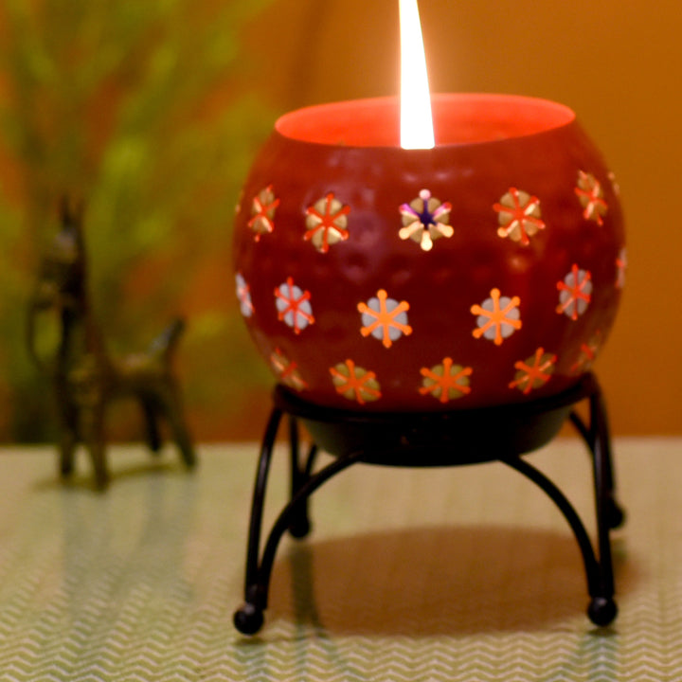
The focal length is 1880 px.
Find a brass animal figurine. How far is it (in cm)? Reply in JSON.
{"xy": [93, 359], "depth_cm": 57.6}
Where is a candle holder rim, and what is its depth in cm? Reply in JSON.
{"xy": [439, 100], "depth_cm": 48.3}
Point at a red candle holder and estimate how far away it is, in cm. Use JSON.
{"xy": [431, 296], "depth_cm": 42.3}
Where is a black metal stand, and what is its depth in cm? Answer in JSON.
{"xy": [433, 451], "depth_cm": 44.4}
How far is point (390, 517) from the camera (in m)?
0.543
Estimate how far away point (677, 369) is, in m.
0.712
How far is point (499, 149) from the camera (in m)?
0.429
